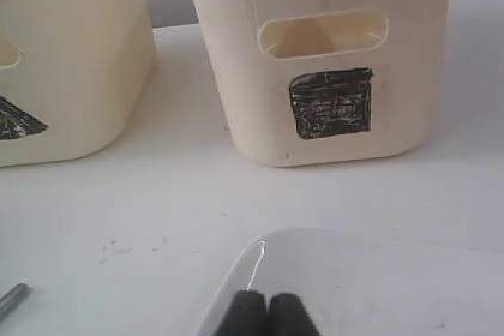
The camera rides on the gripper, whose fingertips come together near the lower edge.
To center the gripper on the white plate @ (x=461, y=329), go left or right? right
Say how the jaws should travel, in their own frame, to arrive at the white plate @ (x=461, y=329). right 0.108 metres, then down 0.119 metres, then forward 0.170 metres
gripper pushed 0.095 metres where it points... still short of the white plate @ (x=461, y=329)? yes
